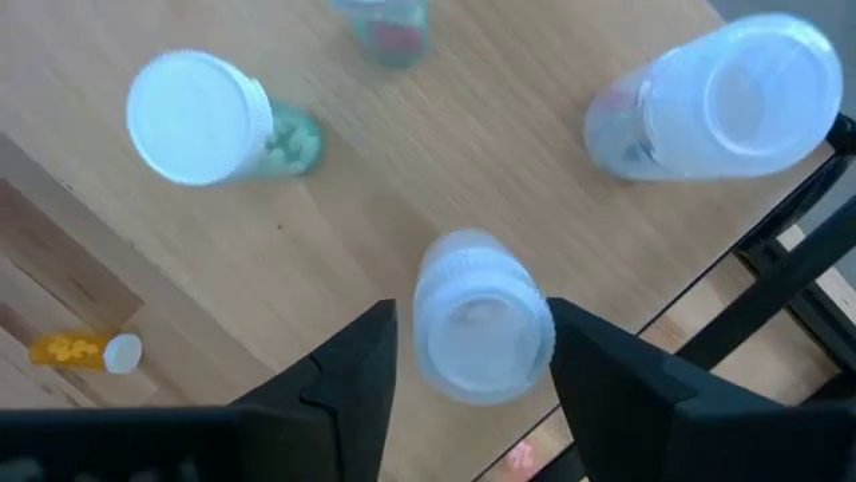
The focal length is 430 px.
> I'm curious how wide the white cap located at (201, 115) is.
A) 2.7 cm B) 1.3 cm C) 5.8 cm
A
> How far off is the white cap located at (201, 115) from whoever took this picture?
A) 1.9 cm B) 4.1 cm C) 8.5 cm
C
